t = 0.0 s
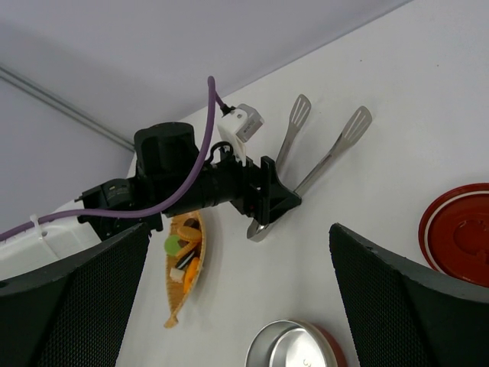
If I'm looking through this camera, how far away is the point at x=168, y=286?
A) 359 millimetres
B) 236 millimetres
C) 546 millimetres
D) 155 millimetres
C) 546 millimetres
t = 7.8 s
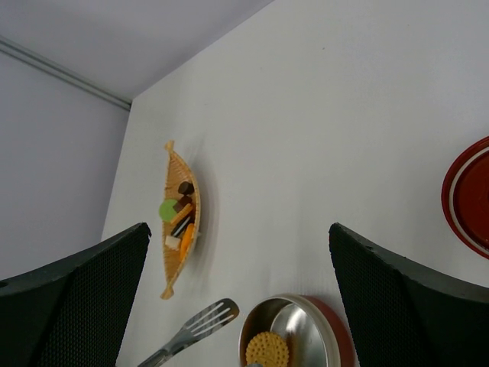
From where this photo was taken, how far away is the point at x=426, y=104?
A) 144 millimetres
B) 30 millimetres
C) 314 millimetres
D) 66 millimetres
C) 314 millimetres
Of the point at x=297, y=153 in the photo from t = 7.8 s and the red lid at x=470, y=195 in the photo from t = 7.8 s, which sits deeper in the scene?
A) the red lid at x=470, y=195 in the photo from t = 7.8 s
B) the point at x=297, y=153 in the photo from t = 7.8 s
B) the point at x=297, y=153 in the photo from t = 7.8 s
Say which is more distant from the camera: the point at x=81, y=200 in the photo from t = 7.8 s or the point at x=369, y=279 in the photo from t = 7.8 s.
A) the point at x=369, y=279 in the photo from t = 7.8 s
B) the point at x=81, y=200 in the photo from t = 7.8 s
B) the point at x=81, y=200 in the photo from t = 7.8 s
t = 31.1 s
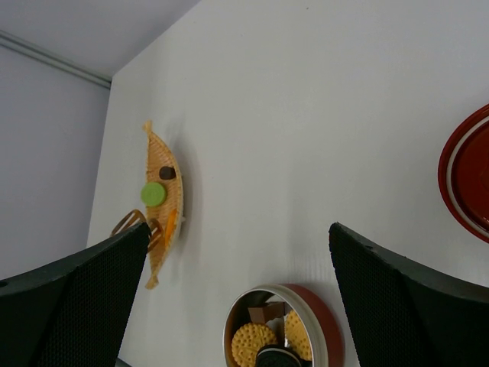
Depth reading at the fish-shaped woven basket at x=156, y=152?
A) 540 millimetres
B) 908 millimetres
A) 540 millimetres
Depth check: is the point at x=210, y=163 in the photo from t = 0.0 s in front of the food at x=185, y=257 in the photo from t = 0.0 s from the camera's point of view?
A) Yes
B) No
A) Yes
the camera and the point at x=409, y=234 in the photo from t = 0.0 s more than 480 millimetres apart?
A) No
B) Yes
A) No
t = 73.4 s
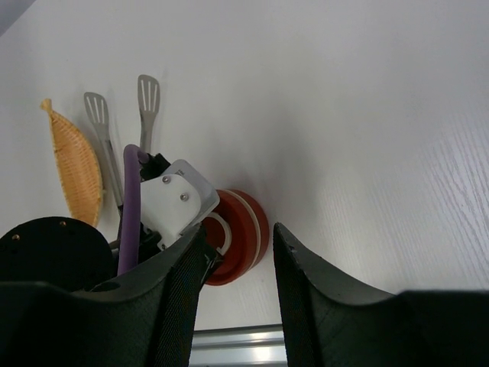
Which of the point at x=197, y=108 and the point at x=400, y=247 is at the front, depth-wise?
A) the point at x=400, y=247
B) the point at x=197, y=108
A) the point at x=400, y=247
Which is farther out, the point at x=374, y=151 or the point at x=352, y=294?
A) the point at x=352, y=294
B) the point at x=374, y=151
B) the point at x=374, y=151
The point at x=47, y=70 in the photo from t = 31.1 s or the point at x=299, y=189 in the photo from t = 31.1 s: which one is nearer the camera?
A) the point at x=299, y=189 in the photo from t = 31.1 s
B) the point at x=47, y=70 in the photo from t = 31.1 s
A) the point at x=299, y=189 in the photo from t = 31.1 s
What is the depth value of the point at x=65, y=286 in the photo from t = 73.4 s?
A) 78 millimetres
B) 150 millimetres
B) 150 millimetres
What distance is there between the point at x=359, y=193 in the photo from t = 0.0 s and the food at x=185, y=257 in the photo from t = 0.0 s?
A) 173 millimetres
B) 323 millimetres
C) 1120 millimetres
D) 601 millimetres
B) 323 millimetres
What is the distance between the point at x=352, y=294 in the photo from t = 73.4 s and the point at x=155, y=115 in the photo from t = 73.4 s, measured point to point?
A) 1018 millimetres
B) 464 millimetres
B) 464 millimetres
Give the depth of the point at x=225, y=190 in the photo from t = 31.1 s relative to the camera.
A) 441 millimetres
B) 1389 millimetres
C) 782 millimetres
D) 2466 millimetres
A) 441 millimetres
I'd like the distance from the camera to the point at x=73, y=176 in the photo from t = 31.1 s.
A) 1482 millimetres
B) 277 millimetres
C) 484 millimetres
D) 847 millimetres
D) 847 millimetres
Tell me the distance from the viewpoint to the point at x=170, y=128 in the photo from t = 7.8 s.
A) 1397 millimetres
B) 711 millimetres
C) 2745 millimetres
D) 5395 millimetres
B) 711 millimetres
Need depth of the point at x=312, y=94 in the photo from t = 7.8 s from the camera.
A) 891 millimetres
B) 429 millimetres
B) 429 millimetres
